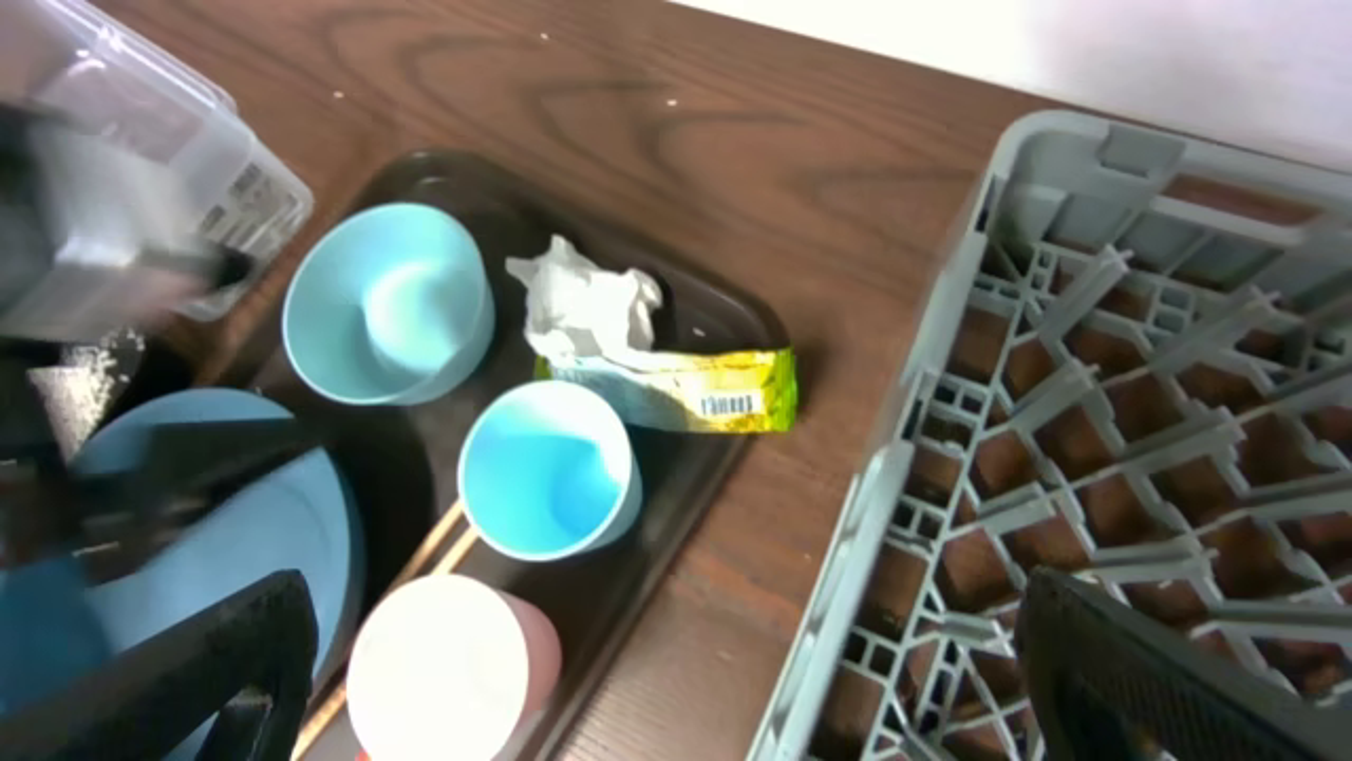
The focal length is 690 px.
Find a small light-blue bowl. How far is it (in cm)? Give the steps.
Position in the image: (387, 313)
Edges: (286, 304), (493, 304)
Apparent span = 493 - 286 = 207 px
Real span ≈ 12.2 cm
Distance from the camera = focal length × real span / apparent span = 690 × 12.2 / 207 = 40.7 cm
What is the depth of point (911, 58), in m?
0.431
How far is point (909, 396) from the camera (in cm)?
26.8
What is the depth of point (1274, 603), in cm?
27.2
